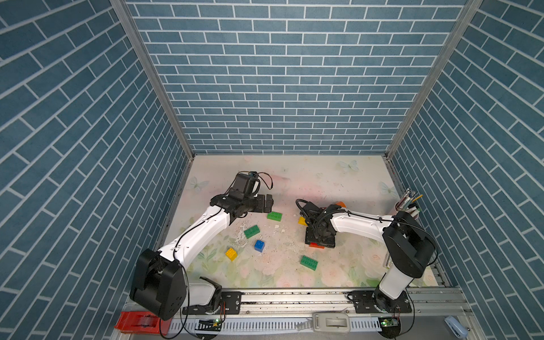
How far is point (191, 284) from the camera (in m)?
0.548
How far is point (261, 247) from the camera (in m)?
0.858
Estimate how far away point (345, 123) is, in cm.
110.8
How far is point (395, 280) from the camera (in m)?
0.577
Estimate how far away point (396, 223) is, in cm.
51.6
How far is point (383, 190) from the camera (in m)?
1.089
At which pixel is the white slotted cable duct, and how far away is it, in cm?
(263, 324), 71.6 cm
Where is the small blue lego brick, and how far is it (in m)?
(259, 245), 0.856 m
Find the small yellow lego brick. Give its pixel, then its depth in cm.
(232, 254), 83.3 cm
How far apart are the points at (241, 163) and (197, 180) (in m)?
0.251
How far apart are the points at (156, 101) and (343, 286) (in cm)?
111.4
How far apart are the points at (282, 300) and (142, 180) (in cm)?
72.0
